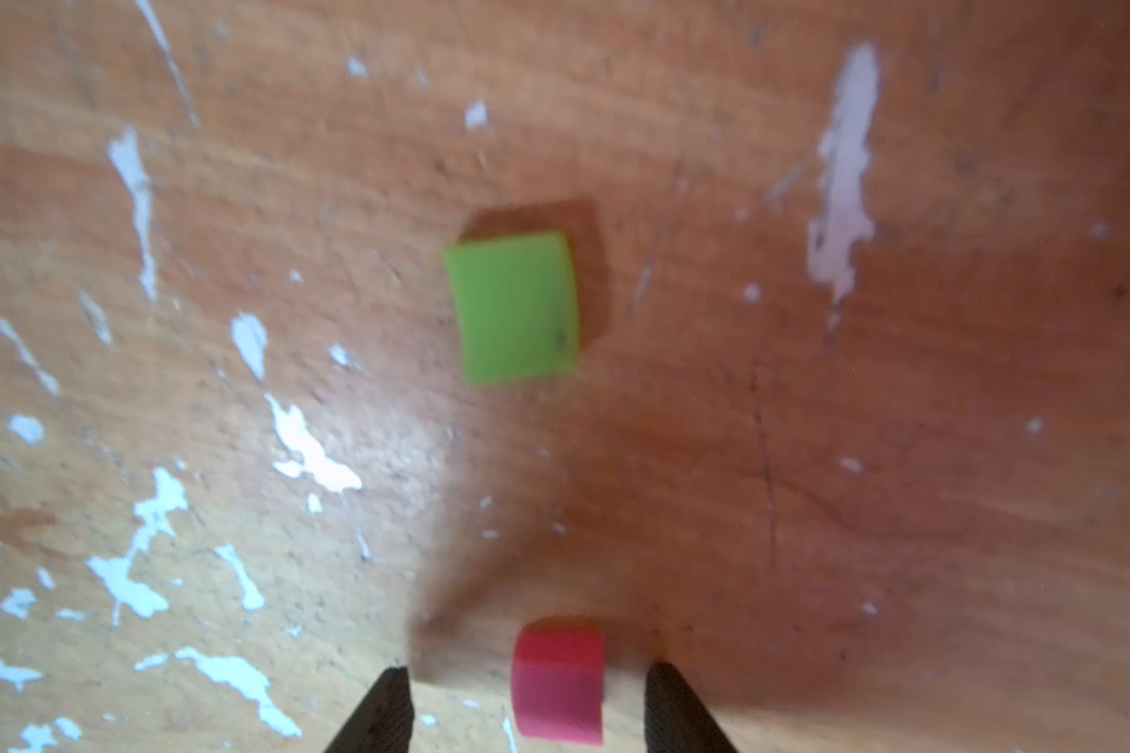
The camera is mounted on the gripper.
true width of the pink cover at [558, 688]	1.7 cm
